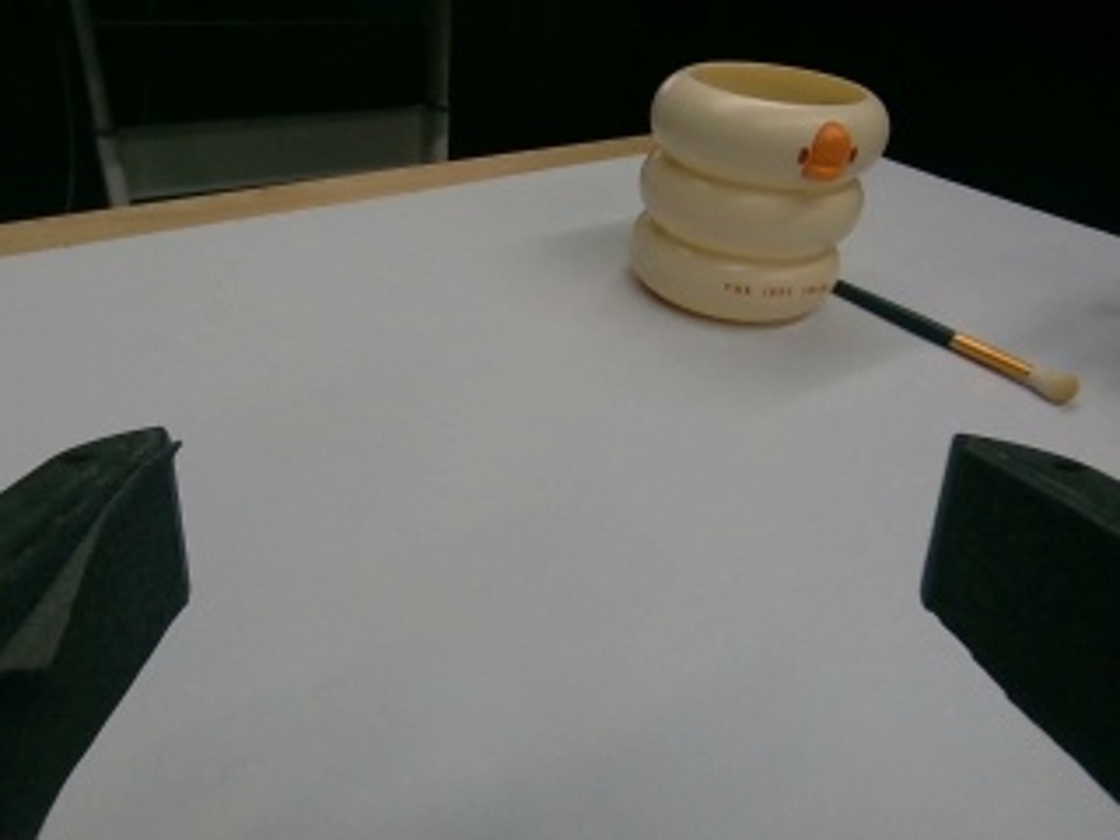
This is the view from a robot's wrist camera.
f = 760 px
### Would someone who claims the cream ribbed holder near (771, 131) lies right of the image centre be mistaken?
No

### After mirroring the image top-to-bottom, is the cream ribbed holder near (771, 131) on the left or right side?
Right

